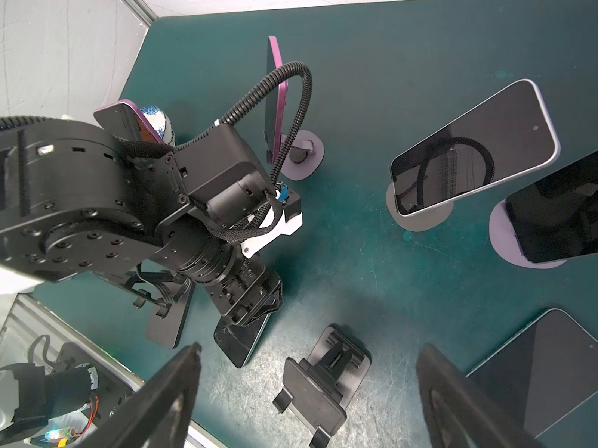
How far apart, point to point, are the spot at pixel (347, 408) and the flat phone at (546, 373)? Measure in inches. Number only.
8.8
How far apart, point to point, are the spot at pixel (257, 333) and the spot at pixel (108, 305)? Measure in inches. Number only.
13.3
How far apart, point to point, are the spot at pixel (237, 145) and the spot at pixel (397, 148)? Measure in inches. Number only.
11.4
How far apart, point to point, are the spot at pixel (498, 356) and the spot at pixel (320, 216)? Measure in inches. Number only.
10.6
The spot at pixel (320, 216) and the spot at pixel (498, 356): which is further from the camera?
spot at pixel (320, 216)
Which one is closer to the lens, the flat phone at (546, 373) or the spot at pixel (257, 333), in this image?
flat phone at (546, 373)
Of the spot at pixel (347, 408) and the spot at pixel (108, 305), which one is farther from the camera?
spot at pixel (108, 305)
